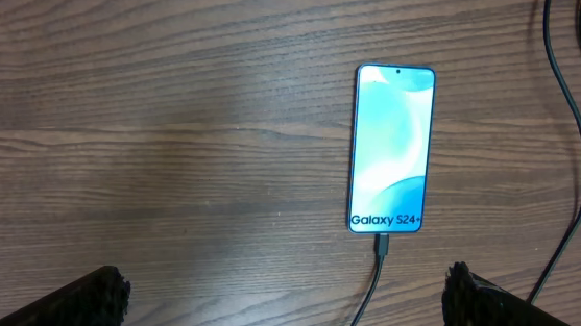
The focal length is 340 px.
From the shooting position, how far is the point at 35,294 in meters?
0.293

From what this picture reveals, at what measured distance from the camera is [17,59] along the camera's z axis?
10.50 inches

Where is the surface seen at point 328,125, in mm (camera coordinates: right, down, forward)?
(34, -34, 312)

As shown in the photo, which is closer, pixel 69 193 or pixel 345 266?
pixel 69 193

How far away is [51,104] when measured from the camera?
0.275 m

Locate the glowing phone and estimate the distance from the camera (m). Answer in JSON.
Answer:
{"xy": [391, 150], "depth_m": 0.317}

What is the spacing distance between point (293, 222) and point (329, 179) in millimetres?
52

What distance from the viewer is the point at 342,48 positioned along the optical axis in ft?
1.000

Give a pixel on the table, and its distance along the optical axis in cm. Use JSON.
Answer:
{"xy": [195, 114], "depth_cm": 29.3}

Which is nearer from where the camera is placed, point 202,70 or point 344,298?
point 202,70

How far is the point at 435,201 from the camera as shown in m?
0.340

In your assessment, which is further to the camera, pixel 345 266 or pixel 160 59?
pixel 345 266

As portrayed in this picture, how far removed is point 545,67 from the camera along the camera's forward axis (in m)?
0.339

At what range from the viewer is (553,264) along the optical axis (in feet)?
1.213

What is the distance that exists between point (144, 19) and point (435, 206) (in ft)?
1.043

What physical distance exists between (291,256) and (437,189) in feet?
0.526

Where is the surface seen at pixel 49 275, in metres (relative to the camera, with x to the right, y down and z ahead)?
(-0.211, 0.099, 0.293)

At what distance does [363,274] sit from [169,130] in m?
0.231

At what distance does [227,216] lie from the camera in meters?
0.310
